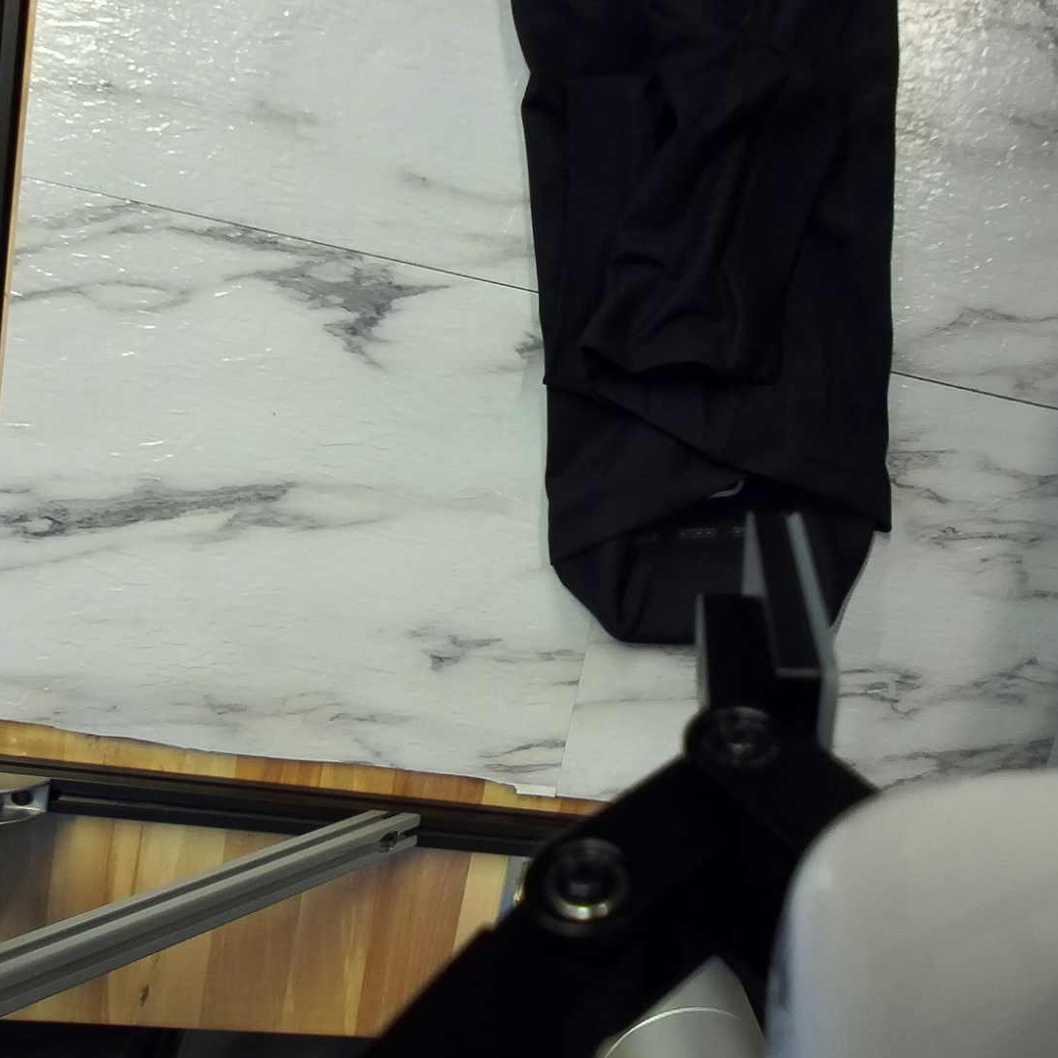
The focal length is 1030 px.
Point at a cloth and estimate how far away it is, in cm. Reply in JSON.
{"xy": [708, 104], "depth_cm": 48.0}
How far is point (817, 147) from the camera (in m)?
0.513
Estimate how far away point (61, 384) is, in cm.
49.8
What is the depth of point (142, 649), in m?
0.535
